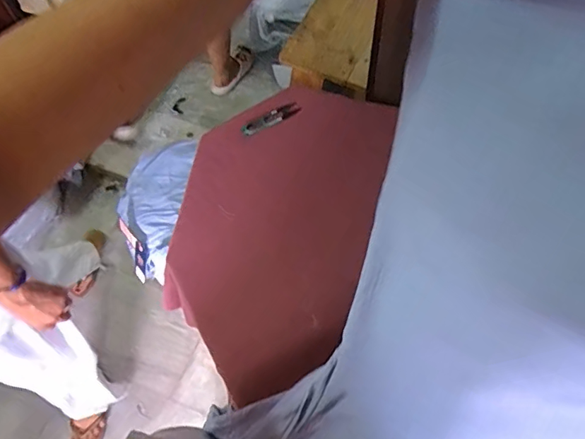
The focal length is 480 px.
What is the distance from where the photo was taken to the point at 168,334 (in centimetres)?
148.2

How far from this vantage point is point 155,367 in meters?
1.434

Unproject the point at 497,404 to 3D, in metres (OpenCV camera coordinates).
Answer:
(0.171, 0.153, 0.400)

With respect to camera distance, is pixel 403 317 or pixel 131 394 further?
pixel 131 394

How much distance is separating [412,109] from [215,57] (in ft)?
4.934

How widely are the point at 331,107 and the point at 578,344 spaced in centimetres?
55.7

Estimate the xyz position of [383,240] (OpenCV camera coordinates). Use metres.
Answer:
(0.079, 0.018, 0.415)

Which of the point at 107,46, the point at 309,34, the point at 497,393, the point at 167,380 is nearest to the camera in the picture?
the point at 107,46

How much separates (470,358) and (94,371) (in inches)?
40.96

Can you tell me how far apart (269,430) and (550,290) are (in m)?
0.369

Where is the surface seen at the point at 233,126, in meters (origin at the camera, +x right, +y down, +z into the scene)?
(-0.097, -0.152, 0.789)

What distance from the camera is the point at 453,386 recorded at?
0.424 meters

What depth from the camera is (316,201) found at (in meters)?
0.729

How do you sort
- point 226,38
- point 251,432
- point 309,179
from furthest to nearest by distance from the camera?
point 226,38
point 309,179
point 251,432

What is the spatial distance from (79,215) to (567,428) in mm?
1650

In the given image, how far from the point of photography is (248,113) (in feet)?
2.626

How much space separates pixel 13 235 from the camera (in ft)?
5.086

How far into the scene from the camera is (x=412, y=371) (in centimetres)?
45.1

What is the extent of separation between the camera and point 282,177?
2.462 ft

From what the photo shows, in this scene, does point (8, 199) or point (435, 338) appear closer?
point (8, 199)

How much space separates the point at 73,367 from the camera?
3.668 feet

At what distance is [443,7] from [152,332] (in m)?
1.393

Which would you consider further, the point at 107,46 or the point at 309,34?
the point at 309,34
